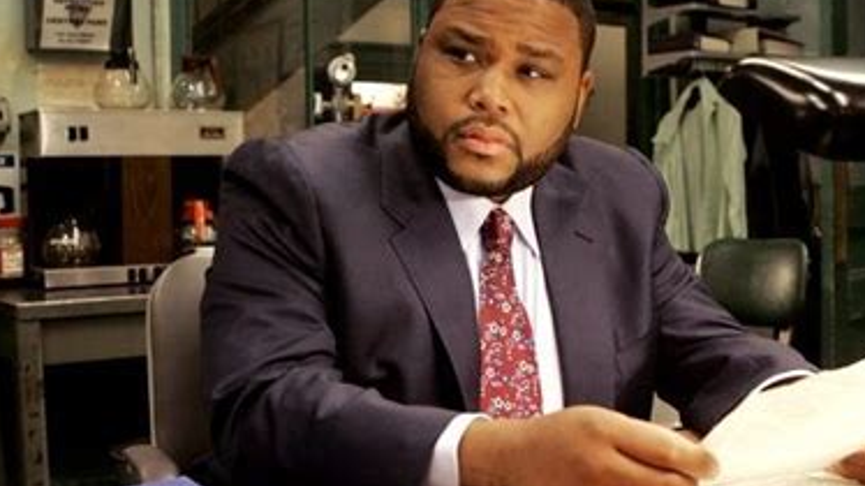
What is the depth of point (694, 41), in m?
4.258
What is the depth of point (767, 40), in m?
4.336
